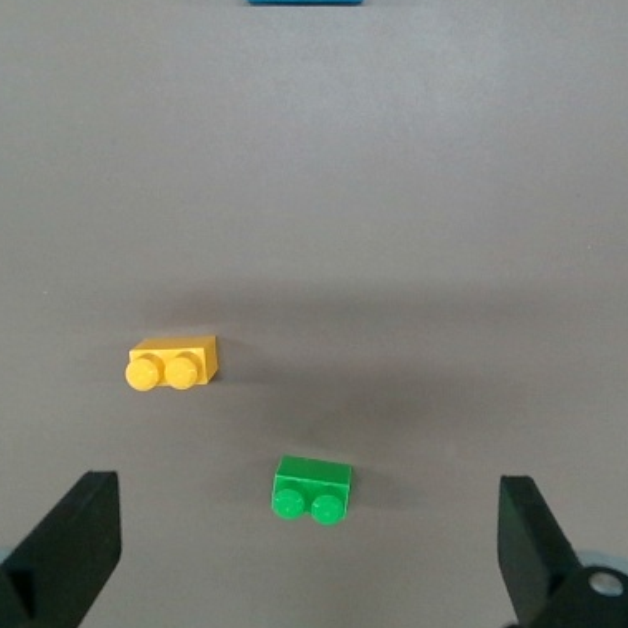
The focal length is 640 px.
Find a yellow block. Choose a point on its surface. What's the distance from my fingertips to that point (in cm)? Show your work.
Where the fingertips would meet: pixel (312, 488), depth ≈ 16.4 cm
Yellow block: pixel (179, 363), depth ≈ 50.3 cm
Forward = object depth − fingertip depth = 50.3 − 16.4 = 33.9 cm
Right of the fingertips ≈ -12.5 cm
Down from the fingertips ≈ 3.0 cm
Straight-line distance = √(forward² + right² + down²) = √(33.9² + (-12.5)² + 3.0²) = 36.3 cm
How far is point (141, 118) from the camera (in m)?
0.532
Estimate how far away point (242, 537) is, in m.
0.580
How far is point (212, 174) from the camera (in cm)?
53.6
